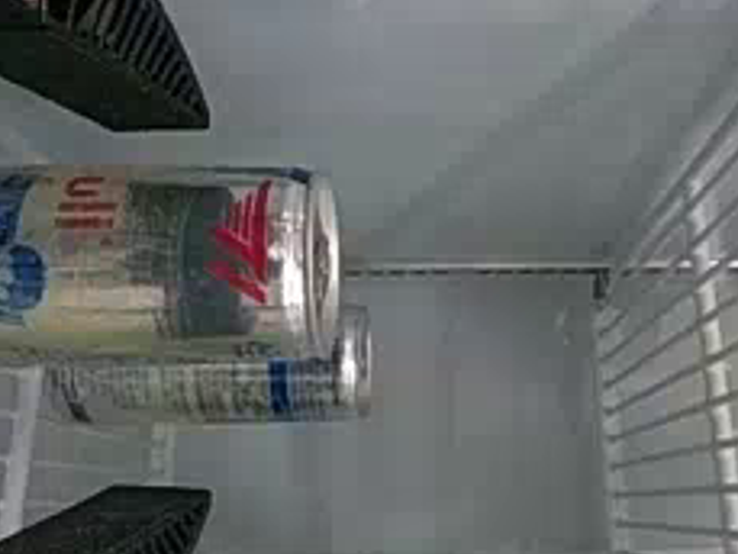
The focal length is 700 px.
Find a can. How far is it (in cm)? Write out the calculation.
Pixel: (53, 265)
Edge pixels: (104, 169), (104, 362)
Size in pixels = 362 - 169 = 193 px
Real size ≈ 4.8 cm
Distance from the camera = focal length · real size / size in pixels = 700 · 4.8 / 193 = 17.4 cm
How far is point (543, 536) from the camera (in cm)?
44.7
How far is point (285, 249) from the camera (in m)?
0.17
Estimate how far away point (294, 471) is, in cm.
44.8
